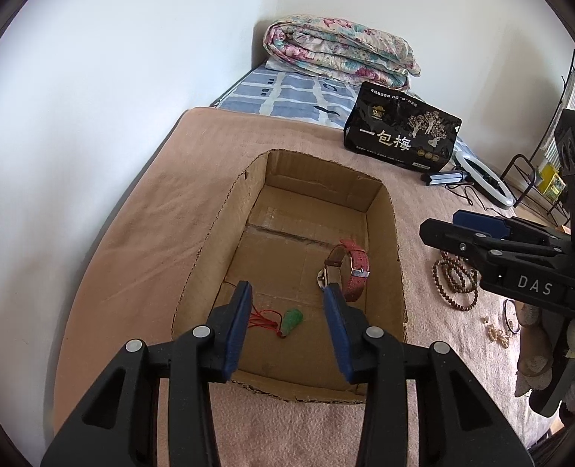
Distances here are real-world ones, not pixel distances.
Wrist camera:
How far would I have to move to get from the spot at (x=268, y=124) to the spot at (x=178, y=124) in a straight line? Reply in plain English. The distance from the spot at (x=268, y=124) to the spot at (x=178, y=124) is 18.7 cm.
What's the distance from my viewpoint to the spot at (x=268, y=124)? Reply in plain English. In camera coordinates, the spot at (x=268, y=124) has a depth of 44.1 cm.
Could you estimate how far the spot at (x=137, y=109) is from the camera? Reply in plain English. Relative to the camera, the spot at (x=137, y=109) sits at a depth of 26.5 cm.
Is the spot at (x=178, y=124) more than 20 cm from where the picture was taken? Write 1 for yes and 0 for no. 1
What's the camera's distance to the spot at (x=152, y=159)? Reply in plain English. The spot at (x=152, y=159) lies at roughly 36.2 cm from the camera.
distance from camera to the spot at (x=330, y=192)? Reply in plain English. From the viewpoint of this photo, the spot at (x=330, y=192) is 31.4 cm away.
